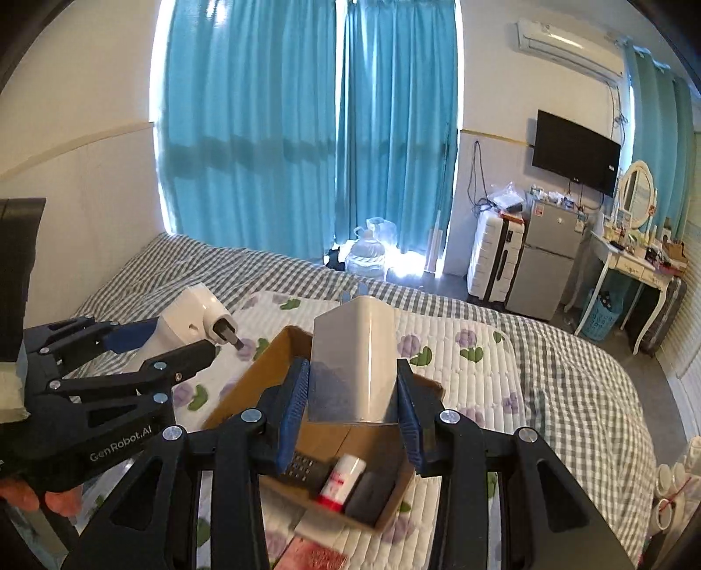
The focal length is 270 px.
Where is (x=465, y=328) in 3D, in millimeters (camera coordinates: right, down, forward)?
(219, 64, 476)

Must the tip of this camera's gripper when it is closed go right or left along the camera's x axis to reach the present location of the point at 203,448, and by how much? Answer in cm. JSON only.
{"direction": "left", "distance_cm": 4.4}

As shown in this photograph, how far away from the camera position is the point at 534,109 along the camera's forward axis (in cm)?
122.5

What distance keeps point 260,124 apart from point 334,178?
0.956 m

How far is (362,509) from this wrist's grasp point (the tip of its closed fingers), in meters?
0.237

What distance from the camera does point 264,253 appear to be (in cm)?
70.6

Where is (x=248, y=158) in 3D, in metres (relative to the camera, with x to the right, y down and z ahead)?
(-0.524, -0.702, 1.199)

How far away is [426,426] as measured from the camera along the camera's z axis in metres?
0.073

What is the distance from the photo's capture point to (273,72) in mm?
1074

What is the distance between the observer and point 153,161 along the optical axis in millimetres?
693

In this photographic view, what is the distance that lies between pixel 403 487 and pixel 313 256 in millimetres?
1865

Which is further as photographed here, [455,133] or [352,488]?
[455,133]

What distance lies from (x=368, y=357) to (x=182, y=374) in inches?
3.76

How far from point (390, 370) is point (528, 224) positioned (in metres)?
1.726

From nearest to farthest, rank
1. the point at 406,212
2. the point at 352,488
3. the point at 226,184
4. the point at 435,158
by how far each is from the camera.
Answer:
the point at 352,488 < the point at 226,184 < the point at 435,158 < the point at 406,212

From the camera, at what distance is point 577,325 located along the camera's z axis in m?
1.494

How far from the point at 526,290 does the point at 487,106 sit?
4.410 ft

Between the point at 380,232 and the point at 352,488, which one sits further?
the point at 380,232

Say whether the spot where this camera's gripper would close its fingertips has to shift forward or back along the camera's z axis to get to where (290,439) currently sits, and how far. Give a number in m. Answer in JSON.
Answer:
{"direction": "back", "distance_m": 0.055}

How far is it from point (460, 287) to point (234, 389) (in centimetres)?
199.1

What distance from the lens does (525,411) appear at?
33.0cm

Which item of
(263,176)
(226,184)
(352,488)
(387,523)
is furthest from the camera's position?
(263,176)

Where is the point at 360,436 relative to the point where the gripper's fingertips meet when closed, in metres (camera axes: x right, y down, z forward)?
(0.014, 0.161, 0.213)

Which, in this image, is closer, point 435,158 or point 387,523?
point 387,523

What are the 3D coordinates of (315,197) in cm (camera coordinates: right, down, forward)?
(-24.5, -69.2, 182.3)

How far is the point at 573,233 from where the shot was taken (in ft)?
4.060

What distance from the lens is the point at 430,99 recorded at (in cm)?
159.7
